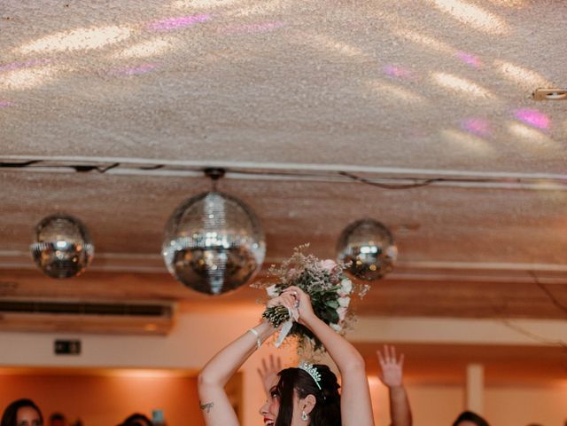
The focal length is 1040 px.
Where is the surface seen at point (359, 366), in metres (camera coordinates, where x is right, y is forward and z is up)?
(0.18, 2.46, -0.36)

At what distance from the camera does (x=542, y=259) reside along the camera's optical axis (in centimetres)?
579

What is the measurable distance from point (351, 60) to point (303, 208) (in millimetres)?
1892

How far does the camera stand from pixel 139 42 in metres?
2.80

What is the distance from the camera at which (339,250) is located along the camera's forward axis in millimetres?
4320

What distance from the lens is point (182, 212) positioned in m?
3.79

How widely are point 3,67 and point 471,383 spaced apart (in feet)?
21.8

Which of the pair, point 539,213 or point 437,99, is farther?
point 539,213

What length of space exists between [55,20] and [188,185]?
1765 millimetres

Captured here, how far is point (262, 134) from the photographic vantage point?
3666 mm

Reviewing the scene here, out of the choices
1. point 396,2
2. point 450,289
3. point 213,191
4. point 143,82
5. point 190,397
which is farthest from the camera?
point 190,397

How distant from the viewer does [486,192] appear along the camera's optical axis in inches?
174

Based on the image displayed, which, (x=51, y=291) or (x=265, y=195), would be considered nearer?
(x=265, y=195)

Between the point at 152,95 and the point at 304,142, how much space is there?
0.74 metres

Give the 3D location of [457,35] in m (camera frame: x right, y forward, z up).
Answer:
(0.46, 2.73, 0.46)

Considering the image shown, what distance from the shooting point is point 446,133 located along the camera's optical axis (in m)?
3.61

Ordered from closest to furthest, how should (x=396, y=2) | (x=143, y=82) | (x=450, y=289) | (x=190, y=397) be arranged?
(x=396, y=2)
(x=143, y=82)
(x=450, y=289)
(x=190, y=397)

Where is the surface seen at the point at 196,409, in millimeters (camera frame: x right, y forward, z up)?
(-785, 9352, -1765)

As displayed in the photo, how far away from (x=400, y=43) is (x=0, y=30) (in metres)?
1.05

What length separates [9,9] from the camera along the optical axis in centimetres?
256

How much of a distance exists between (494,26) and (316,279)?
796 millimetres

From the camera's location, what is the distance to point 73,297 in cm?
720

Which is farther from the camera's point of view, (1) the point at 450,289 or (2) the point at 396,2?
(1) the point at 450,289
